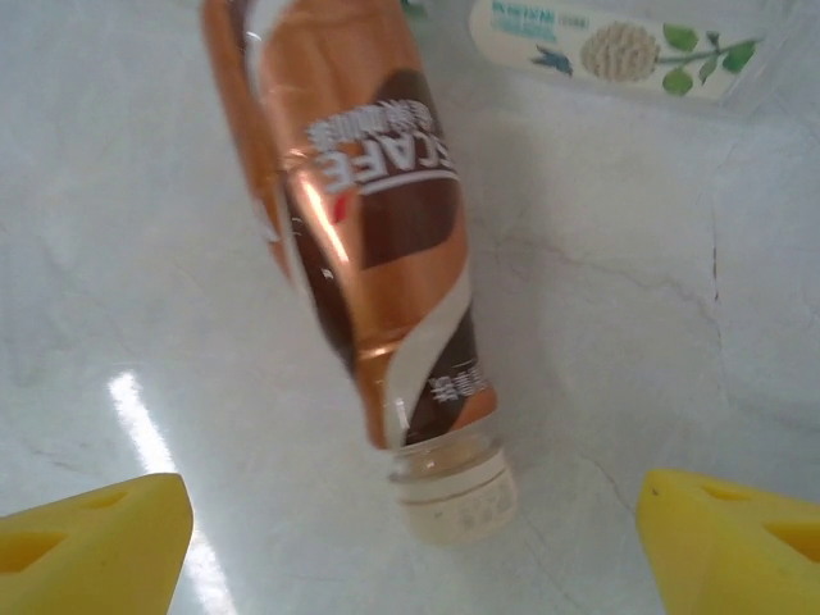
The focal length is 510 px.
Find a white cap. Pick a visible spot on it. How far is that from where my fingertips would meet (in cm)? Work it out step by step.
Where the fingertips would meet: at (412, 499), depth ~ 9.3 cm
White cap: at (463, 506), depth ~ 12.4 cm
Ahead = object depth - fingertip depth = 12.4 - 9.3 = 3.1 cm
Right of the fingertips ~ 1.3 cm
Down from the fingertips ~ 1.4 cm
Straight-line distance = sqrt(ahead**2 + right**2 + down**2) = sqrt(3.1**2 + 1.3**2 + 1.4**2) = 3.6 cm
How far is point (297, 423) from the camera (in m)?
0.166
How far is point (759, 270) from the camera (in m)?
0.156
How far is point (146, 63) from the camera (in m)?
0.201
